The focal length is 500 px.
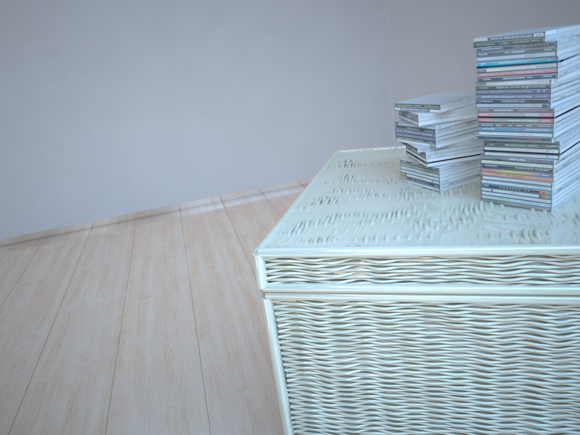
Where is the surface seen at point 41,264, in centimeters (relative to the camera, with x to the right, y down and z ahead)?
(-119, 22, 241)

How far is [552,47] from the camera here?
30.2 inches

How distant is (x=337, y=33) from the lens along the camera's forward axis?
2.87 m

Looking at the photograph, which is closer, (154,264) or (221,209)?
(154,264)

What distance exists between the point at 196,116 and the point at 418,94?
1231 mm

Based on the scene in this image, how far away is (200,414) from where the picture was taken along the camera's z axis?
125 cm

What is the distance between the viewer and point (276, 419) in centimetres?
120

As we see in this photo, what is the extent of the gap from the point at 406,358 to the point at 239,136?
2.22 meters

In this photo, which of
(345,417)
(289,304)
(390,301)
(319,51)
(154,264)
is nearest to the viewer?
(390,301)

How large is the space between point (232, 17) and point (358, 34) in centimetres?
73

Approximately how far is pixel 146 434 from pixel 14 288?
1310 millimetres

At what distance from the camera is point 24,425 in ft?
4.28

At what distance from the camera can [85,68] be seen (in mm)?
2611

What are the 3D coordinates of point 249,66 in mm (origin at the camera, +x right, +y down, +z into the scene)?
(-226, -843, 2805)

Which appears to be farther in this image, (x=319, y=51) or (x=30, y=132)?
(x=319, y=51)

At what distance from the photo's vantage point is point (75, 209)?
2.80 metres

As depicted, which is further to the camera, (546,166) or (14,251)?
(14,251)

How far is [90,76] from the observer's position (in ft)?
8.62

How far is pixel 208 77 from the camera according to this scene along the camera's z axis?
9.09 ft

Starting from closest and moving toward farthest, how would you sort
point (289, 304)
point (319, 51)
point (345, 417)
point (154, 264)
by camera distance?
point (289, 304) < point (345, 417) < point (154, 264) < point (319, 51)

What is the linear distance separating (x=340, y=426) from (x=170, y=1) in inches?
93.0

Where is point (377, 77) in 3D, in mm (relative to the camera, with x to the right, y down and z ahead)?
(523, -837, 3000)

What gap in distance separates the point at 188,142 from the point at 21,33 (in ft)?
3.18
